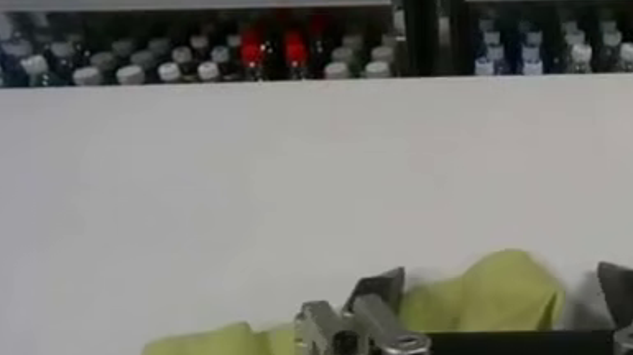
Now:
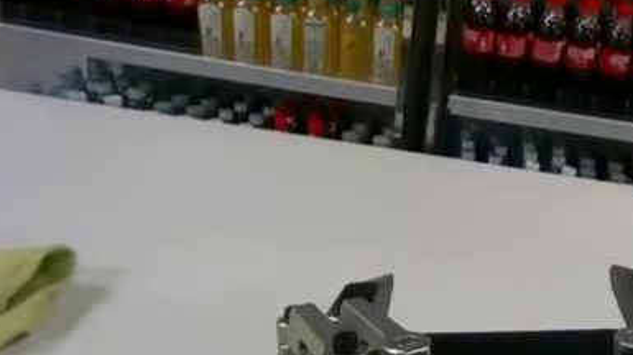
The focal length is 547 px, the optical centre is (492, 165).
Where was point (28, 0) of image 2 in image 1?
out of view
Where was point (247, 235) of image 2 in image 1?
[144, 343]
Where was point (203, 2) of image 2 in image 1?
out of view
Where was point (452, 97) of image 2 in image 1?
out of view
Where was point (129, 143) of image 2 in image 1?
out of view
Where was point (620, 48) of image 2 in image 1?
out of view
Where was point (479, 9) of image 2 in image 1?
out of view
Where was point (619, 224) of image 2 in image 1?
out of view
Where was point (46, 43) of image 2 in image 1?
out of view
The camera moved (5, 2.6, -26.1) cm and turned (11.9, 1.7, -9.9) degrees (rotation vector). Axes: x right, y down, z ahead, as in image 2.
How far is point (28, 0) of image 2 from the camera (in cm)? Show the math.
Match in image 1: out of view, so can't triangulate
Depth by eye ≈ 112.6 cm
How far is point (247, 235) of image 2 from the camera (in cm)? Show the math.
Match in image 1: (144, 343)
Lens distortion: small
Without the rotation = (144, 343) rotated by (-11.9, -1.7, 9.9) degrees = (51, 411)
Shift in x = 51 - 247 = -196 px
Pixels from centre = 51 - 492 = -441 px
Depth = (focal length · move right - pixels from centre · move ahead) / shift = (547 · 5 - (-441) · (-26.1)) / (-196) = (2735 - 11510.1) / (-196) = -8775.1 / (-196) = 44.8 cm
